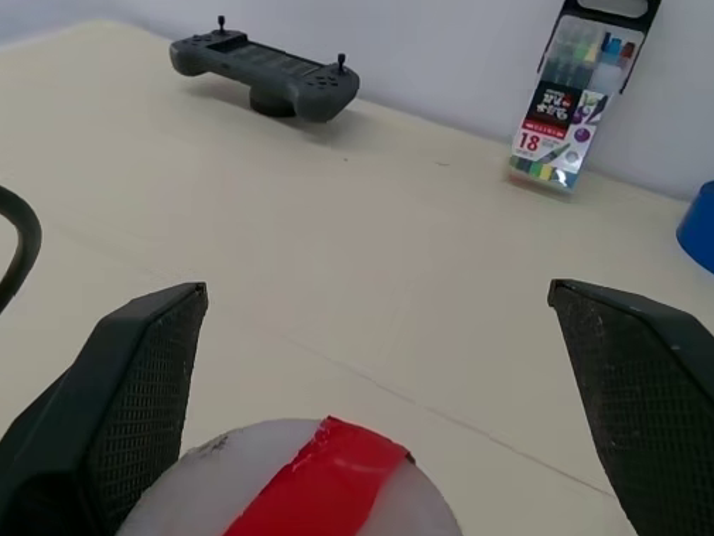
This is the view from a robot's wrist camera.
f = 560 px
Operator: depth of the point at 710,522
Robot: Approximately 0.066 metres.
Operator: How long would a straight line from the point at 412,409 to the point at 513,119 be?
Robot: Approximately 0.409 metres.
Operator: Say how far the point at 710,522 is from the point at 321,528.
Robot: Approximately 0.044 metres.
Operator: what's the real distance the point at 564,55 to the point at 159,303
Robot: Approximately 0.543 metres.
